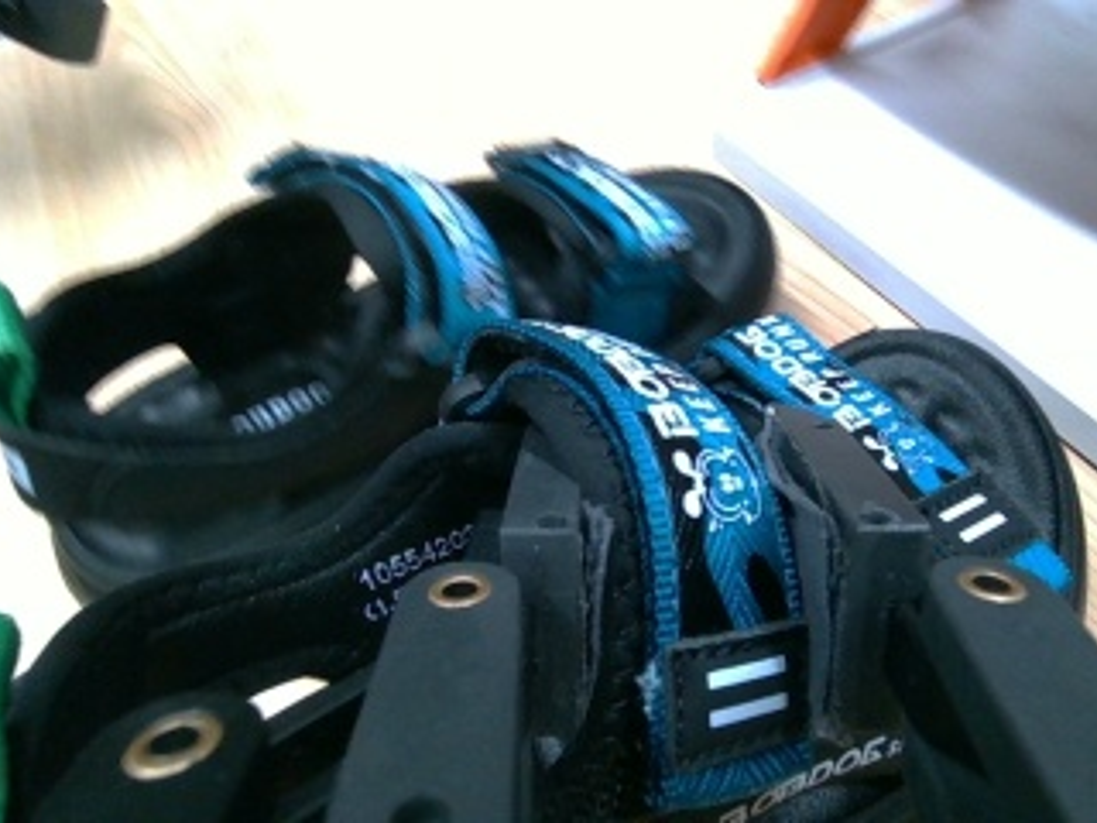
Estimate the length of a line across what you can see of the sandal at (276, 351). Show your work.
Actual span ≈ 16.7 cm
Edge pixels: (9, 457), (714, 178)
Span in the image = √((714 - 9)² + (457 - 178)²) = 758 px
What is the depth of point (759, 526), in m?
0.08
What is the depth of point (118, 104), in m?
0.32
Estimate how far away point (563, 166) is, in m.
0.18
